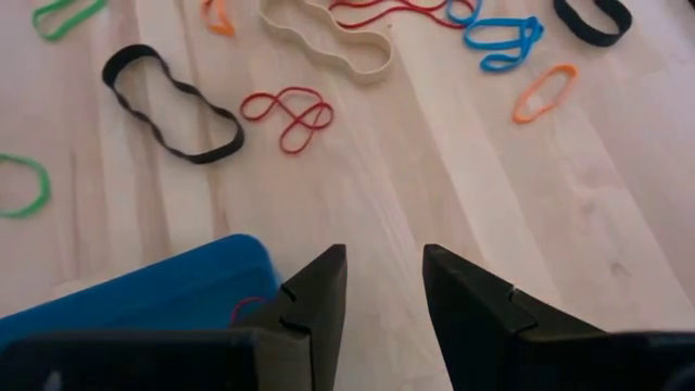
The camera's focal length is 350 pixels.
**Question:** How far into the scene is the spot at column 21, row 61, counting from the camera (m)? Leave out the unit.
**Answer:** 0.33

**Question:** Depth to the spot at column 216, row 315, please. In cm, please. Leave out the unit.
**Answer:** 26

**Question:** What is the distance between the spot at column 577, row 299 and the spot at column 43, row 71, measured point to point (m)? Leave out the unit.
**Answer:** 0.50

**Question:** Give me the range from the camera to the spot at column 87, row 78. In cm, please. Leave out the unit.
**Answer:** 32

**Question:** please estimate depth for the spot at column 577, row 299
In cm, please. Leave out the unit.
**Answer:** 27

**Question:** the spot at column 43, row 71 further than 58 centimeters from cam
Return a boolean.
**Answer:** false

